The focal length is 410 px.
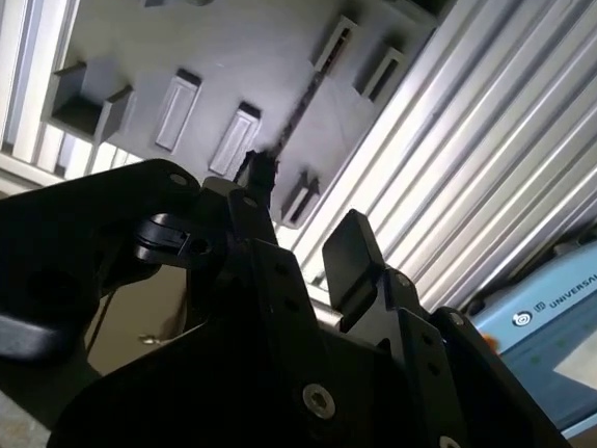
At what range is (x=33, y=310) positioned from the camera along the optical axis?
0.196 ft

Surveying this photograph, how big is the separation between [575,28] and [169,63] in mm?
275

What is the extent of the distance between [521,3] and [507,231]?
0.588ft

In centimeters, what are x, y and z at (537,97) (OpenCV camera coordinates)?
(17.4, -9.3, 30.1)

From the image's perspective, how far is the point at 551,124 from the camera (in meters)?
0.31

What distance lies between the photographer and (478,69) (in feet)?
0.95

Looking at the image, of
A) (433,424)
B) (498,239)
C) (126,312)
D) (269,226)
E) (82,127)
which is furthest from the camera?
(126,312)

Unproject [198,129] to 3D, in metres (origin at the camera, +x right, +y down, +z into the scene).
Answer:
(-0.073, -0.069, 0.298)

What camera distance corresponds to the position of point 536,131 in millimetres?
314

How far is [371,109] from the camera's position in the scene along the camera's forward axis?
0.29 meters

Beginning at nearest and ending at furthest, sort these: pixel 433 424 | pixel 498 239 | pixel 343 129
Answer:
pixel 433 424, pixel 343 129, pixel 498 239

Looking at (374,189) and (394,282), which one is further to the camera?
(374,189)

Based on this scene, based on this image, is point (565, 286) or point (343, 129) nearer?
point (343, 129)

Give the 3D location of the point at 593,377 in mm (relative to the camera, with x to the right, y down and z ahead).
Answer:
(294, 153, 414)

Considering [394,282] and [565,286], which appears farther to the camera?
[565,286]

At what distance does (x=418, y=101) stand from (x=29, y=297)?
0.29 meters

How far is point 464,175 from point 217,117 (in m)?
0.20

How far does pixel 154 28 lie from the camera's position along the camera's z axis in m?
0.26

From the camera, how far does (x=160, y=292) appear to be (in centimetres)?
50.6

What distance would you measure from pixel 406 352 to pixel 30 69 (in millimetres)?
318

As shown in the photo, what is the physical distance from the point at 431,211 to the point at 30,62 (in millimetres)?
323

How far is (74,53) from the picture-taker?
10.63 inches

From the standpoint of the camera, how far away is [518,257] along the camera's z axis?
14.71 inches
